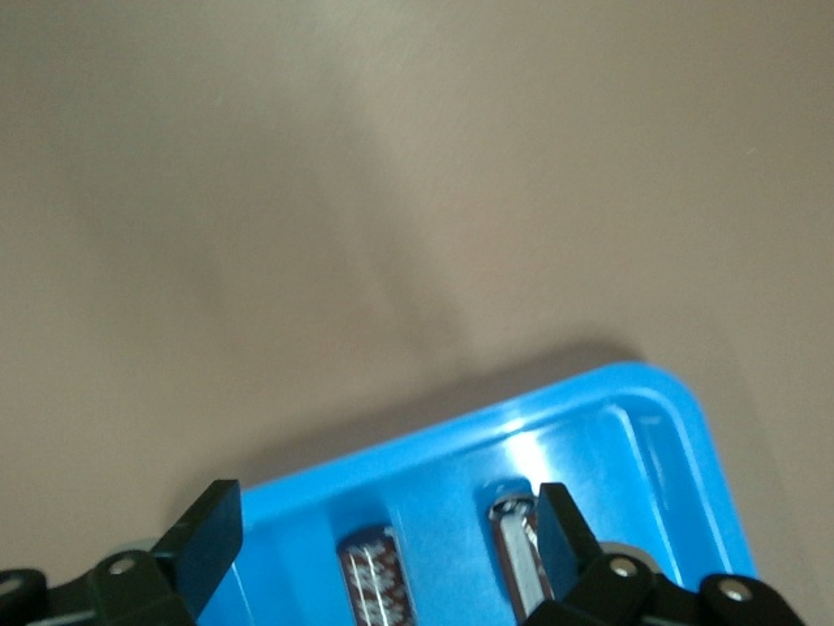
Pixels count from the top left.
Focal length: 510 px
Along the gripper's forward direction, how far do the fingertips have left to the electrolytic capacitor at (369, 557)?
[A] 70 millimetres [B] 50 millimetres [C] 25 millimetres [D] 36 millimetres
A
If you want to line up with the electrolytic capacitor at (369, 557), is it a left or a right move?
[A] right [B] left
B
